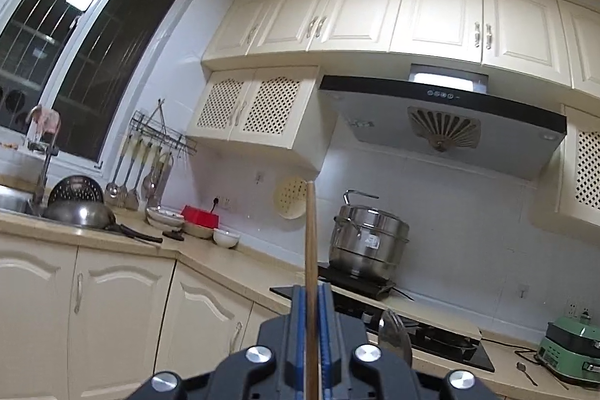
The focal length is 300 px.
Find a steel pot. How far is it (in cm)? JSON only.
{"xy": [370, 238], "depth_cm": 102.6}
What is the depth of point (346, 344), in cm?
8.9
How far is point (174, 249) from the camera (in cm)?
111.2
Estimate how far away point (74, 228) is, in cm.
75.6
